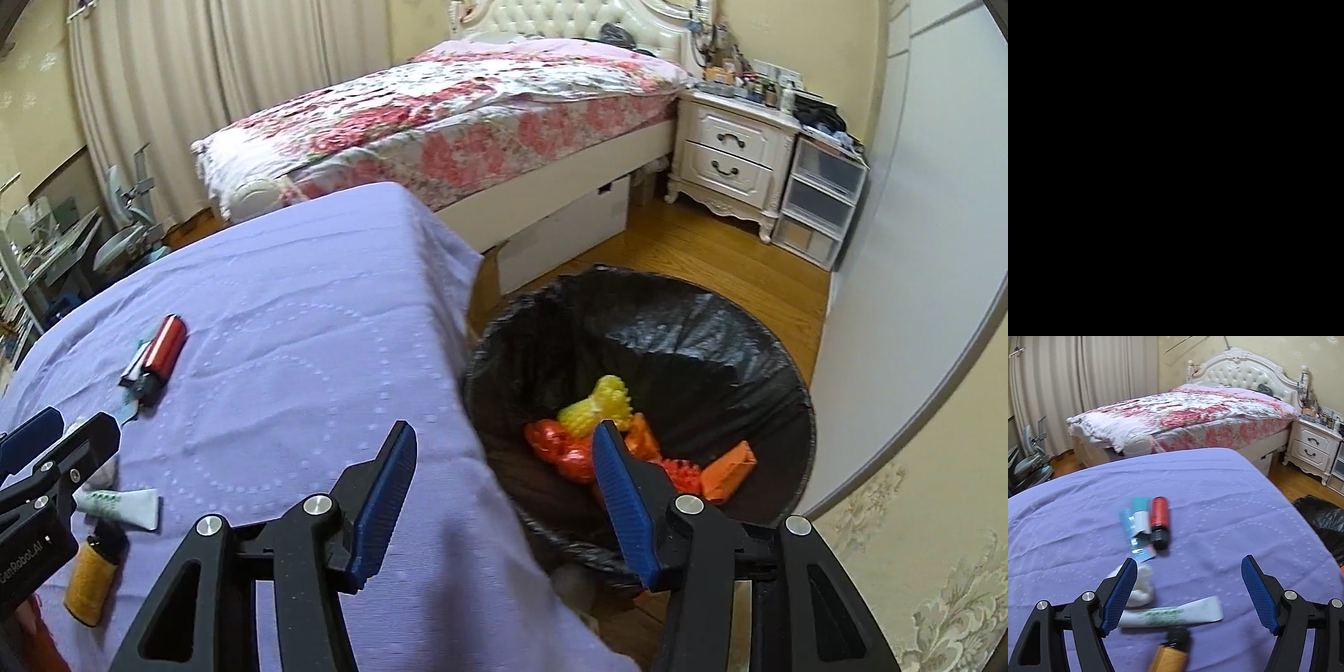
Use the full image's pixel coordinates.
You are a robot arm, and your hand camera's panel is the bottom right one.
I'd like the distance from the camera to the floral cover at (x=1186, y=418). Answer in millimetres.
It's roughly 693 mm from the lens.
As seen in the photo, which lies farther from the camera: the black cap at (x=1178, y=637) or the purple cloth at (x=1215, y=500)?
I think the purple cloth.
camera to the white nightstand at (x=1313, y=449) longer than camera to the red tube at (x=1159, y=520)?
Yes
Measure how much further back the teal wrapper at (x=1127, y=522) is relative to the spot at pixel (x=1111, y=609). Answer in millimetres.
by 154 mm
ok so the crumpled white tissue at (x=1143, y=585) and the spot at pixel (x=1153, y=520), which one is further away from the camera in this shot
My answer is the spot at pixel (x=1153, y=520).
depth of the spot at pixel (x=1174, y=562)
Answer in millimetres.
181 mm from the camera.
Estimate how far from the lens the spot at pixel (x=1112, y=373) is. Answer in millimetres.
2094 mm from the camera.
